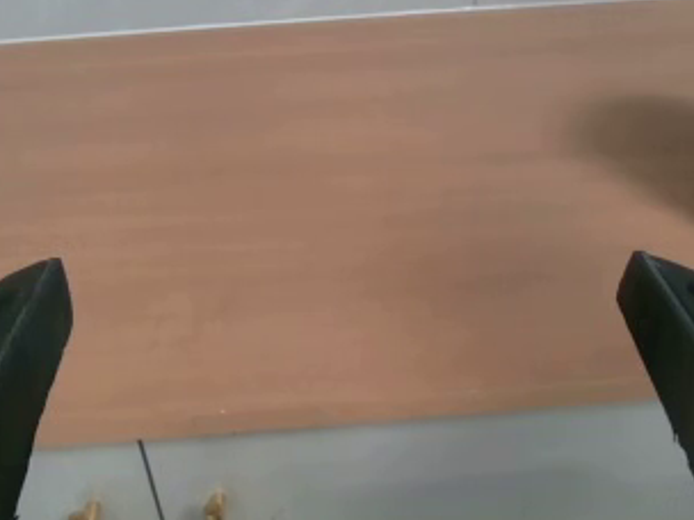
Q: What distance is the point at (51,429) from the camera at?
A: Estimated at 15.2 inches.
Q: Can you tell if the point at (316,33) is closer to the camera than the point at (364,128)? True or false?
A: false
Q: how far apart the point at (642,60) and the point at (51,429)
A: 26.7 inches
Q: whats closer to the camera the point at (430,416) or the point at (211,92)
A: The point at (430,416) is closest.
